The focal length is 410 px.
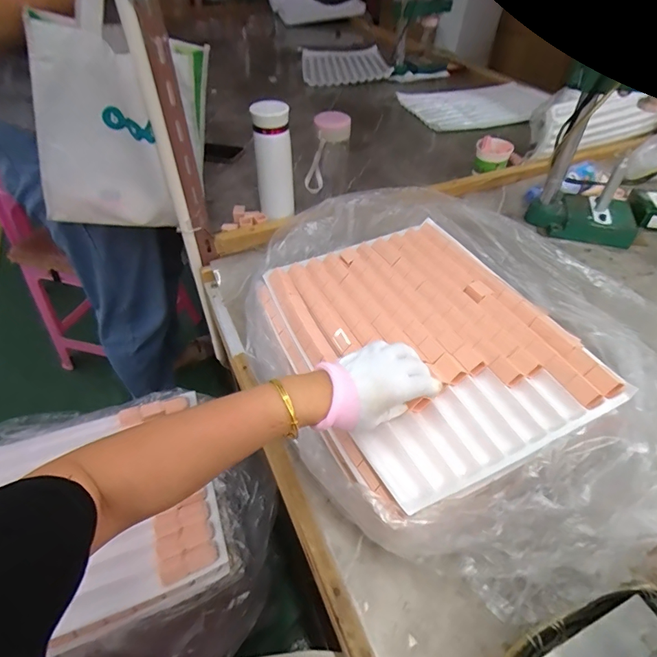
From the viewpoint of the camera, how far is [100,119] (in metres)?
0.574

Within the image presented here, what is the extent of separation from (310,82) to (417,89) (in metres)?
0.383

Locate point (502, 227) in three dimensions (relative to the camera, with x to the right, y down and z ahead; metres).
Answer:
(0.282, -0.163, 0.671)

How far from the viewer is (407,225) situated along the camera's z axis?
684 mm

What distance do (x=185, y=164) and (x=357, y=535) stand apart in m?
0.575

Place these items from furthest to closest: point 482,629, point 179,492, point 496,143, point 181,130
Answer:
1. point 496,143
2. point 181,130
3. point 482,629
4. point 179,492

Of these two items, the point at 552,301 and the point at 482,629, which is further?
the point at 552,301

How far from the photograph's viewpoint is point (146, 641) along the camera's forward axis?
55.2 cm

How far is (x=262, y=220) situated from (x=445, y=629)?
2.214ft

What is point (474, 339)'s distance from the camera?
20.02 inches

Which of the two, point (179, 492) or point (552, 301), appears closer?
point (179, 492)

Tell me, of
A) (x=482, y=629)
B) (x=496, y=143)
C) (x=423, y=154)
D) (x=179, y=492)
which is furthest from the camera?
(x=423, y=154)

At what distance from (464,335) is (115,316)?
2.644 feet

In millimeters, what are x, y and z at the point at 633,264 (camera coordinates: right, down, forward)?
(576, -122, 782)

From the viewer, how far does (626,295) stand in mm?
600

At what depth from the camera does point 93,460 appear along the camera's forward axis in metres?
0.326

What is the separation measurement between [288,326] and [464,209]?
37.1 cm

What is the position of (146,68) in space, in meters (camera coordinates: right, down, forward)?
(-0.239, -0.341, 0.542)

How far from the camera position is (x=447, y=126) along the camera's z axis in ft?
3.856

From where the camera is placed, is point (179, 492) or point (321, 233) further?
point (321, 233)

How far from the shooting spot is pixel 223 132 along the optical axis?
1.230m

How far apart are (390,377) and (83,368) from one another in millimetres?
1467

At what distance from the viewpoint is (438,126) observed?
46.47 inches
